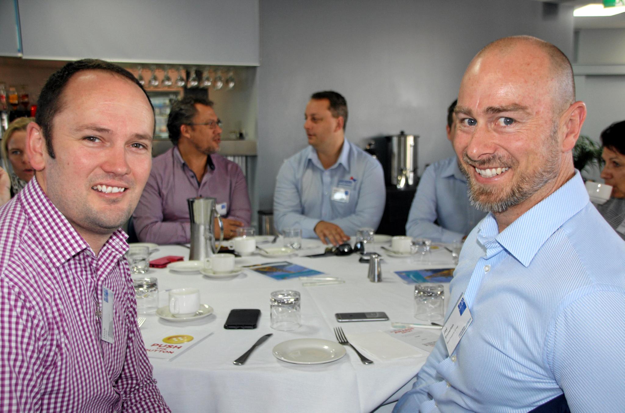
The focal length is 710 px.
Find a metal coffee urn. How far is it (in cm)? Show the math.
Pixel: (397, 159)
Endpoints: (387, 136), (410, 186)
Size in the image = √((410 − 387)² + (186 − 136)²) = 55 px
True size ≈ 37.2 cm
Depth = focal length × true size ÷ size in the image = 710 × 37.2 ÷ 55 = 480.2 cm
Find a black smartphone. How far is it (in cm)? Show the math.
Pixel: (361, 317)
Endpoints: (335, 316), (387, 316)
Size in the image = 387 − 335 = 52 px
True size ≈ 13.6 cm
Depth = focal length × true size ÷ size in the image = 710 × 13.6 ÷ 52 = 185.7 cm
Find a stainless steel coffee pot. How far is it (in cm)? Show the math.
Pixel: (204, 228)
Endpoints: (203, 198), (204, 259)
Size in the image = √((204 − 203)² + (259 − 198)²) = 61 px
True size ≈ 21.0 cm
Depth = focal length × true size ÷ size in the image = 710 × 21.0 ÷ 61 = 244.4 cm
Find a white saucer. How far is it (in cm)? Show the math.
Pixel: (308, 351)
Endpoints: (272, 351), (345, 351)
Size in the image = 345 − 272 = 73 px
True size ≈ 16.8 cm
Depth = focal length × true size ÷ size in the image = 710 × 16.8 ÷ 73 = 163.4 cm
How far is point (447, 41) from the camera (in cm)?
505.7
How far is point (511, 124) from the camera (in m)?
1.451
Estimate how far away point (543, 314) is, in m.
1.316
